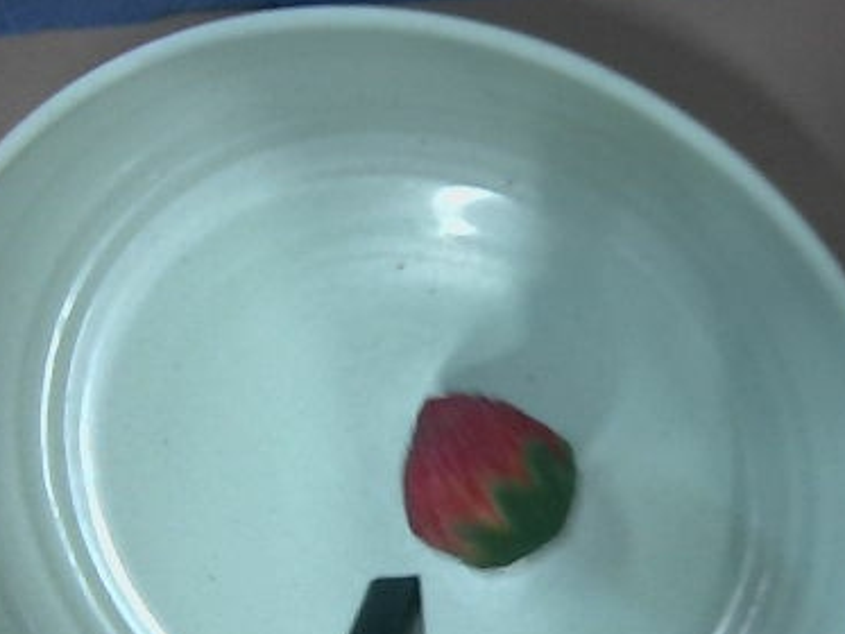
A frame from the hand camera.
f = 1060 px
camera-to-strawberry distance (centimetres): 19.5
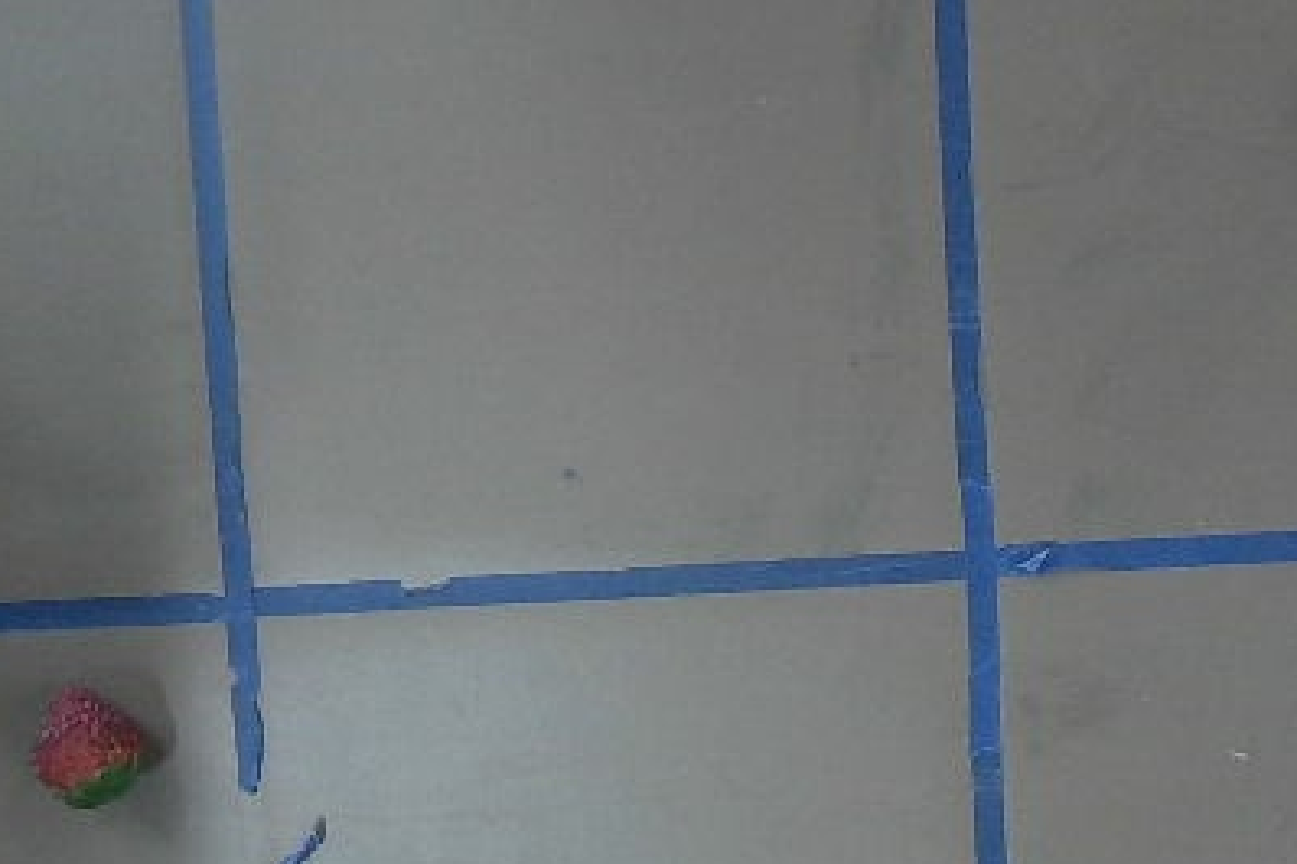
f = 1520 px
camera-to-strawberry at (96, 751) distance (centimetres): 49.2
